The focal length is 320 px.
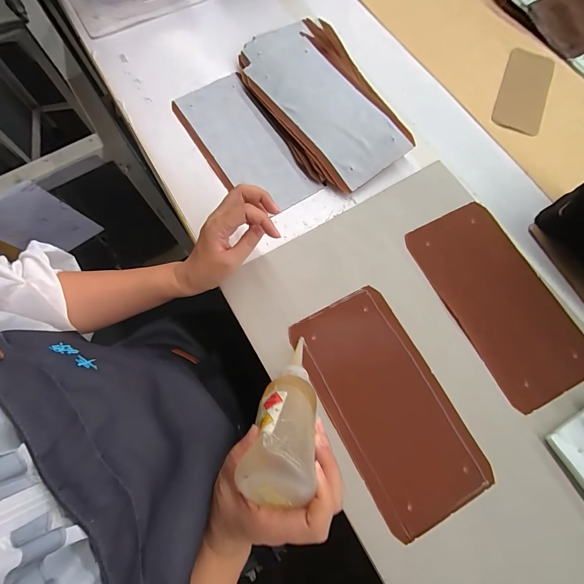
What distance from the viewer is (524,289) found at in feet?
1.329

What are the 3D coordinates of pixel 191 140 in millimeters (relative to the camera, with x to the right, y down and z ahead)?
(-146, -220, 460)

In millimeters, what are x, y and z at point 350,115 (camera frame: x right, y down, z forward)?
(82, -246, 443)

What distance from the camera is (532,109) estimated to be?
479 mm

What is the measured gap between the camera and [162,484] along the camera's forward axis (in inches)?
9.62

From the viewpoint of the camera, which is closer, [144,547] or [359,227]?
[144,547]

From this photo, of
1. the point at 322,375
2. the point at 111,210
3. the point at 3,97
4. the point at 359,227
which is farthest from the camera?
the point at 3,97

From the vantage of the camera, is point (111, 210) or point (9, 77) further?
point (9, 77)

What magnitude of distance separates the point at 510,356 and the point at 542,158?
0.299m

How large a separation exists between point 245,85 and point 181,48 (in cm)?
13.6

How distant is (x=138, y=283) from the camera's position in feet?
1.222

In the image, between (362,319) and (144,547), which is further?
(362,319)

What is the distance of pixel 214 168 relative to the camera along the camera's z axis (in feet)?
1.495

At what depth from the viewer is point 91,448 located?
21.1 centimetres

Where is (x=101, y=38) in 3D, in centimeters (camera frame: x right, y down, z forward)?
(-30.5, -40.5, 50.8)

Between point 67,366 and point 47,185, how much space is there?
1.746ft

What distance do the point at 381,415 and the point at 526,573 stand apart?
0.648 ft

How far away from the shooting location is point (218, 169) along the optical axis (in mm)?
456

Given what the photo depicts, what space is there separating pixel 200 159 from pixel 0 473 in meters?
0.405

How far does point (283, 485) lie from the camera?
0.764ft

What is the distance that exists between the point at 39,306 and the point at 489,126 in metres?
0.621

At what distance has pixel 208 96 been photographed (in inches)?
19.35

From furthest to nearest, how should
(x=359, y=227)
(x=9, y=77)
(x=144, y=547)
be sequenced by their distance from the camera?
(x=9, y=77) → (x=359, y=227) → (x=144, y=547)
